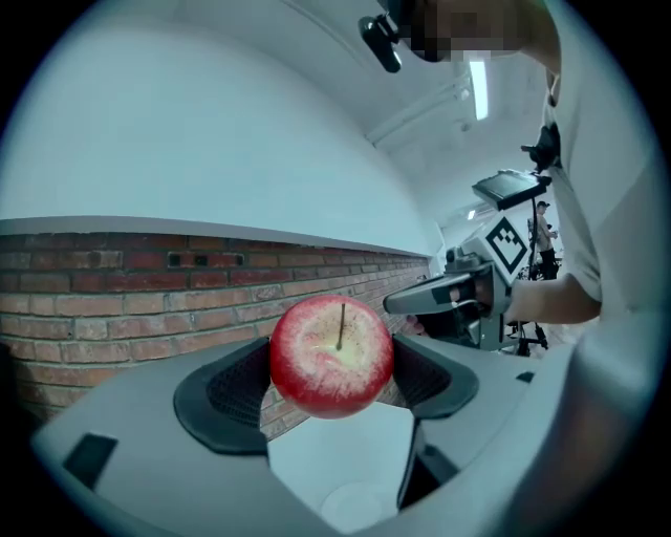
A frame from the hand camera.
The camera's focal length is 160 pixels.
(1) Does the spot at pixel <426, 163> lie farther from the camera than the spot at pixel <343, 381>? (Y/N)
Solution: Y
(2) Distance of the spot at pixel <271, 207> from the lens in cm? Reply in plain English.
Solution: The distance between the lens and the spot at pixel <271, 207> is 43.1 centimetres.
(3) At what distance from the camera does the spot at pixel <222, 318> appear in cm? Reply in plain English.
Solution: The z-distance from the camera to the spot at pixel <222, 318> is 38.1 centimetres.
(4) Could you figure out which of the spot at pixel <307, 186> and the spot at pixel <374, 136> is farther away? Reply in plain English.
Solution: Between the spot at pixel <307, 186> and the spot at pixel <374, 136>, the more distant from the lens is the spot at pixel <374, 136>.
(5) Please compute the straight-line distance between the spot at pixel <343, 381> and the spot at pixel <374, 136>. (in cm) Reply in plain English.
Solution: As the crow flies, the spot at pixel <343, 381> to the spot at pixel <374, 136> is 221.7 centimetres.
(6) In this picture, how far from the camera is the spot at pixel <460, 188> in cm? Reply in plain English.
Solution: The depth of the spot at pixel <460, 188> is 240.6 centimetres.
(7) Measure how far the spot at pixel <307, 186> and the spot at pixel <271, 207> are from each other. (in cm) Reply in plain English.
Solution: The distance from the spot at pixel <307, 186> to the spot at pixel <271, 207> is 21.5 centimetres.
